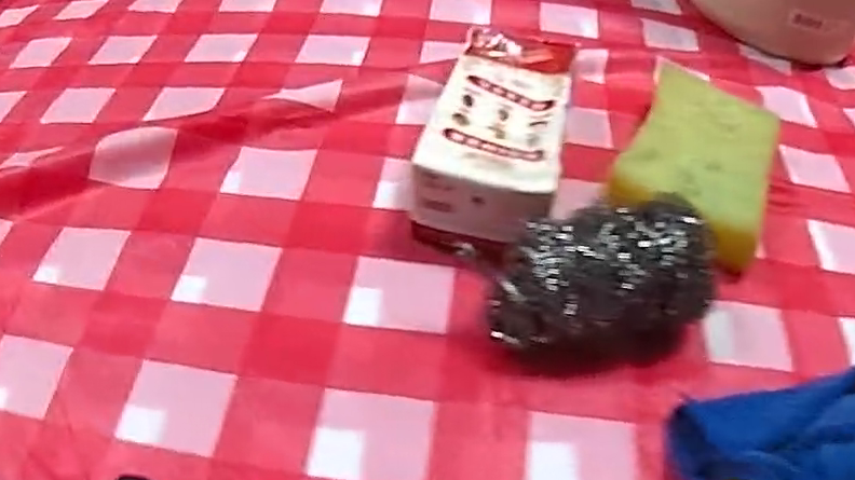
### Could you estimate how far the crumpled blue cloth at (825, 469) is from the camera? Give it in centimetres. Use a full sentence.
In this image, the depth of the crumpled blue cloth at (825, 469) is roughly 15 cm.

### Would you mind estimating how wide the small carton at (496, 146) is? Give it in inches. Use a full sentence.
The small carton at (496, 146) has a width of 2 in.

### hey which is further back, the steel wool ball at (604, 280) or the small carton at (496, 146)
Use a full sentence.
Ranking the steel wool ball at (604, 280) and the small carton at (496, 146) by depth, the farther comes out as the small carton.

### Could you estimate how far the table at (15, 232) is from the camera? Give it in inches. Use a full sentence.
The table at (15, 232) has a depth from the camera of 9 in.

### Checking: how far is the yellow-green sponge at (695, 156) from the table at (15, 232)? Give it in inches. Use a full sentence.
The straight-line distance between the yellow-green sponge at (695, 156) and the table at (15, 232) is 11 in.

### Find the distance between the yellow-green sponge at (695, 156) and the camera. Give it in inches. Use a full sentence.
Looking through the camera, the yellow-green sponge at (695, 156) is about 10 in away.

